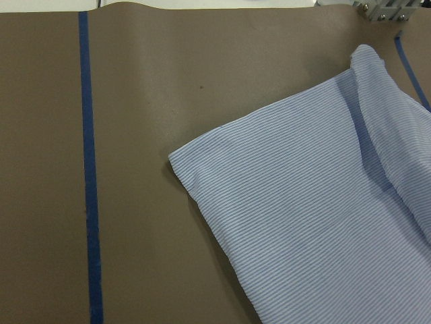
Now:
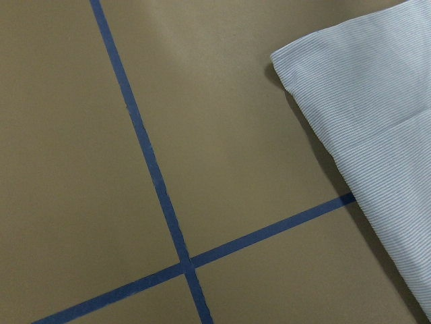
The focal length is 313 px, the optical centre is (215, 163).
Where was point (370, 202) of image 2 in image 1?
out of view
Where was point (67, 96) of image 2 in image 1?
[23, 189]
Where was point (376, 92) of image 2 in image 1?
[380, 234]
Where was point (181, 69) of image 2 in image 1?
[158, 175]
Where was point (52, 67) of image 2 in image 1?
[18, 153]
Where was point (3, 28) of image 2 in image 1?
out of view
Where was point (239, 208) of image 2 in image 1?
out of view
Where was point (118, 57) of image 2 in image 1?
[92, 151]
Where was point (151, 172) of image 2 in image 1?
[90, 298]
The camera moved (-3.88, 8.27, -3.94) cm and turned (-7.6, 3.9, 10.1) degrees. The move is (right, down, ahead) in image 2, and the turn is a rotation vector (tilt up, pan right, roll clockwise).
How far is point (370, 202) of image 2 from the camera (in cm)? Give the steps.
In image 1: out of view, so can't triangulate
Depth ≈ 30.3 cm
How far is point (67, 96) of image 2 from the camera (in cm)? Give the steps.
In image 1: (23, 189)
Lens distortion: small
Without the rotation = (23, 189) rotated by (7.6, -3.9, -10.1) degrees = (-1, 184)
Disparity in y = 184 − 96 = 88 px
Pixels from centre = 184 − 163 = 21 px
Depth = (focal length × move down − pixels from centre × move ahead) / disparity = (313 × 8.27 − 21 × (-3.94)) / 88 = (2588.51 − (-82.74)) / 88 = 2671.25 / 88 = 30.4 cm
